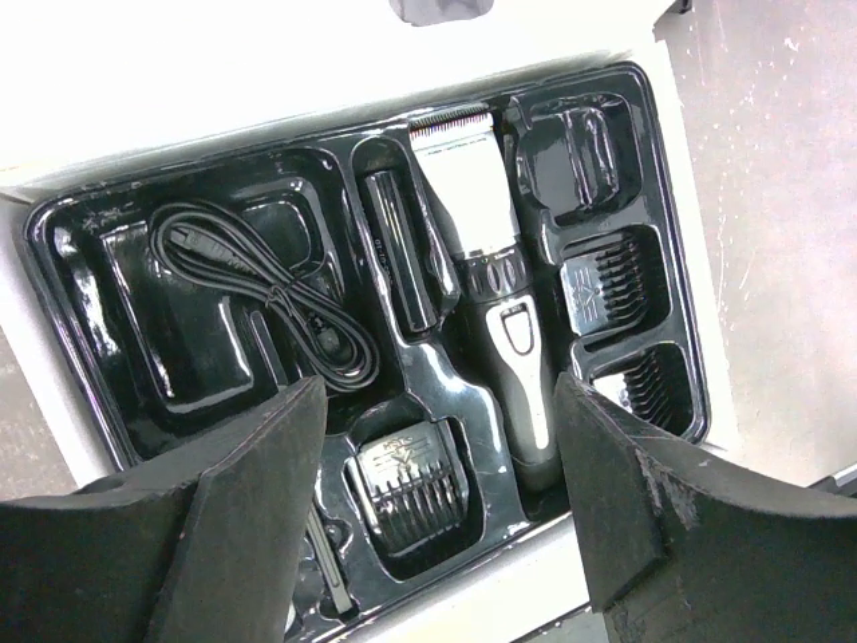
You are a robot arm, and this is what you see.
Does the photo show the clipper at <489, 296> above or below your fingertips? above
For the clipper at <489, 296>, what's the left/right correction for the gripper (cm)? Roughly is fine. 2 to the right
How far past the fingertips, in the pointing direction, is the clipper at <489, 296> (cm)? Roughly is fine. 7
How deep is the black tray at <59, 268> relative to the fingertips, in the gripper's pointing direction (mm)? 43
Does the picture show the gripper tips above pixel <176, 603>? yes
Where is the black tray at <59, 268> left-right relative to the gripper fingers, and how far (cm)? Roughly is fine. 13 to the left
